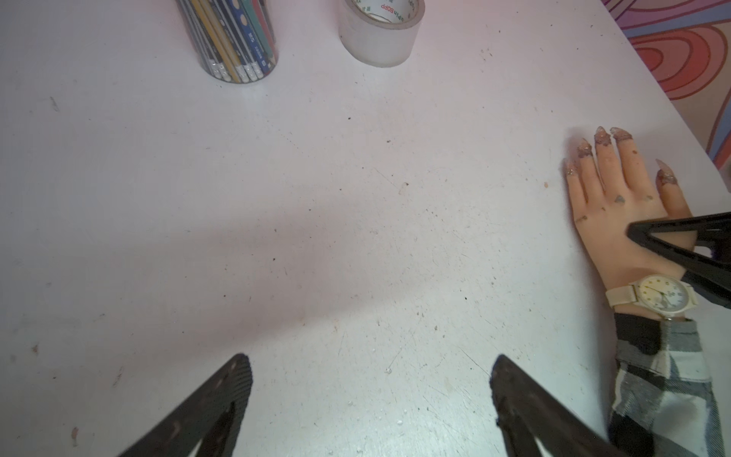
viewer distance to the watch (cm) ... 22.4
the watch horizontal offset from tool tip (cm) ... right: 25.7
